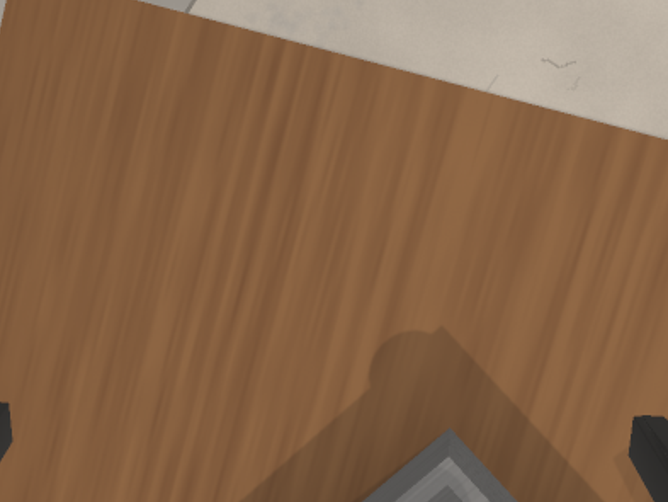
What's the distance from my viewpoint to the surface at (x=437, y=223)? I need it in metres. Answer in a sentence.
That's 0.275m.
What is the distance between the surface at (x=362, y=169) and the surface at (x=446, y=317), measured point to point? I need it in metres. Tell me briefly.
Just about 0.051m.
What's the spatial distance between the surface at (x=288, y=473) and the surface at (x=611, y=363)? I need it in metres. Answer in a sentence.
They're about 0.103m apart.
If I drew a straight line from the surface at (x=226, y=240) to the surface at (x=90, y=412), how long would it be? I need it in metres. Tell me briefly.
0.072m or so.
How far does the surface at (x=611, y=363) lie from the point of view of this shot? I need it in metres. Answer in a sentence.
It's 0.273m away.
